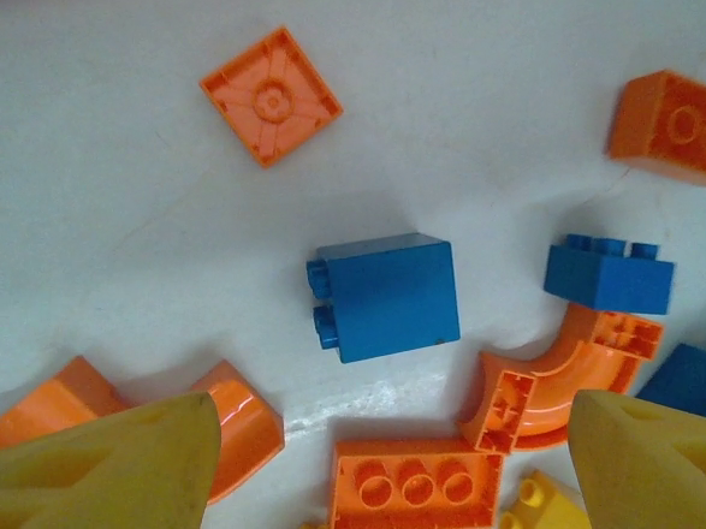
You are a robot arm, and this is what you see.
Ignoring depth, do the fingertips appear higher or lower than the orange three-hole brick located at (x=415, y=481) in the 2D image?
higher
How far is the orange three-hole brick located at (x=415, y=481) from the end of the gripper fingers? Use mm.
99 mm
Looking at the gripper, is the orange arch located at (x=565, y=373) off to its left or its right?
right
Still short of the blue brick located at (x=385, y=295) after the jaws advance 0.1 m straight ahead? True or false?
false
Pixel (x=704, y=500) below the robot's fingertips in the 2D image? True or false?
true
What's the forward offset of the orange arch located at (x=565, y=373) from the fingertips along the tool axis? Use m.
0.073 m
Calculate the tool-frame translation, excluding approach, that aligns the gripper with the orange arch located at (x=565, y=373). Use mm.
right 68 mm; down 54 mm
